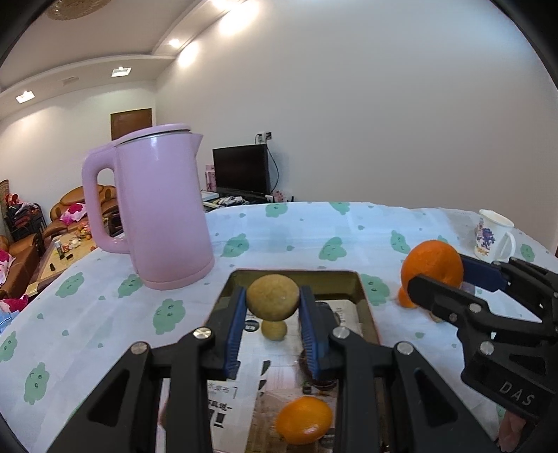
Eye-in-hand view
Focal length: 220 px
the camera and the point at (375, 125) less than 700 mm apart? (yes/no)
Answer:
no
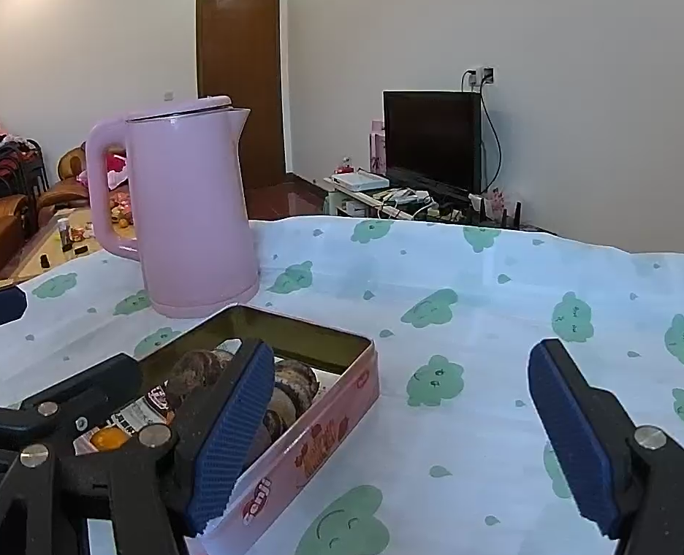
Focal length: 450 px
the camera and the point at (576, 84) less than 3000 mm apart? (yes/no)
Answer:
yes
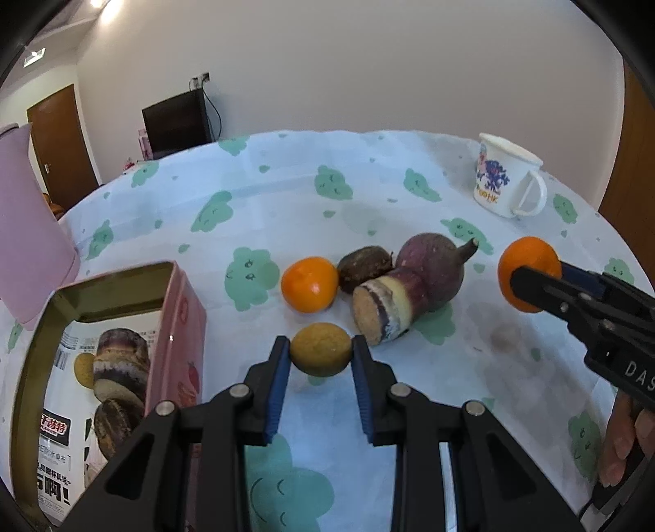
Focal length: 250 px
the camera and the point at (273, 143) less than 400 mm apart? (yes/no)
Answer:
yes
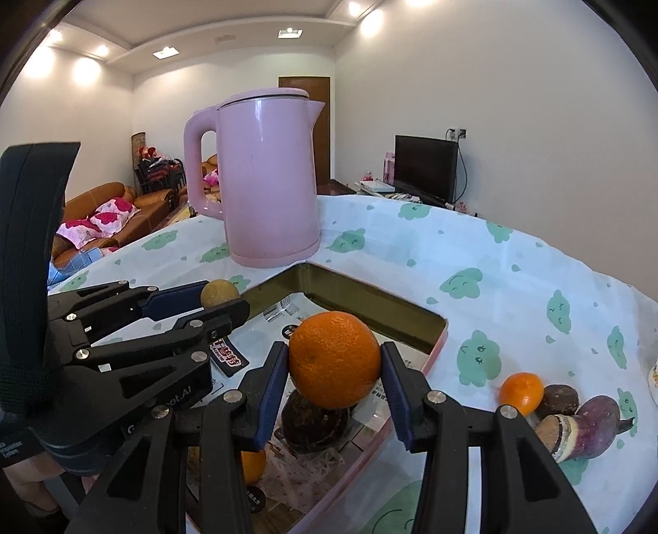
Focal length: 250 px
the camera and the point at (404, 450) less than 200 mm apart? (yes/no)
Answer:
yes
